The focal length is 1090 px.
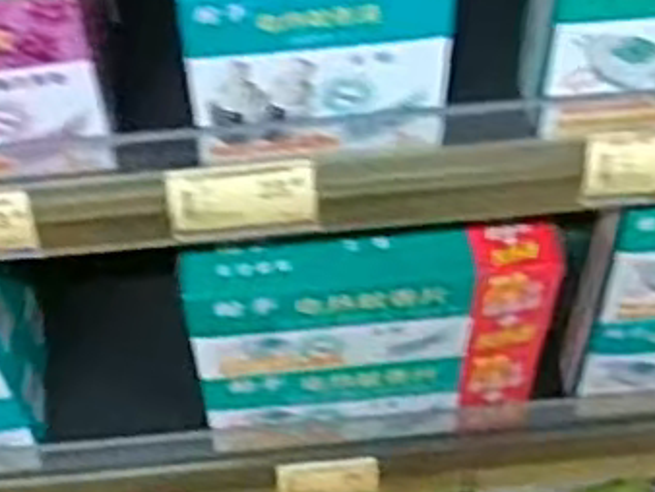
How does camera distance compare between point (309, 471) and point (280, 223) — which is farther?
point (309, 471)

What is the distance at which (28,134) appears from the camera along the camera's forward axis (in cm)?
48.9

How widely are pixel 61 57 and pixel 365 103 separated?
0.133 m

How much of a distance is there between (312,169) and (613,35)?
0.144 meters

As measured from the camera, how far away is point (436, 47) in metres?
0.471

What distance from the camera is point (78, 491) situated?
0.781 metres

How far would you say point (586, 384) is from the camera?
721 millimetres

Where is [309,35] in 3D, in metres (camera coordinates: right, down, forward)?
(-0.008, -0.087, 0.454)

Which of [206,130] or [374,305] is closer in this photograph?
[206,130]

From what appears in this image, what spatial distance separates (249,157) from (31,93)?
0.332 ft

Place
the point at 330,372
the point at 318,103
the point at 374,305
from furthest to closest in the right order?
the point at 330,372
the point at 374,305
the point at 318,103

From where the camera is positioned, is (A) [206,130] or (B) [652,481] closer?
(A) [206,130]

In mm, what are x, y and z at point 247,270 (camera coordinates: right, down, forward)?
(-45, 13, 608)

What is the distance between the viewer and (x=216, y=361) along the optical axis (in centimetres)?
64.6

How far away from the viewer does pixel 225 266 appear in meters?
0.608

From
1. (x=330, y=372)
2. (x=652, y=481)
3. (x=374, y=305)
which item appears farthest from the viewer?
(x=652, y=481)

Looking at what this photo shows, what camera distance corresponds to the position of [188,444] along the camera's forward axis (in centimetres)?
72.4

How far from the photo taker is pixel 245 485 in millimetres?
776

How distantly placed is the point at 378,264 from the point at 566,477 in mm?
353

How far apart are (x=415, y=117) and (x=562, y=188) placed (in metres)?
0.086

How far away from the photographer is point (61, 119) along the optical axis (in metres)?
0.486

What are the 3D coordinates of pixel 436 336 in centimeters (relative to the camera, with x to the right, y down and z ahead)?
(6.5, 5.3, 65.0)

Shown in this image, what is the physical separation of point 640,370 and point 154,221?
1.163 feet
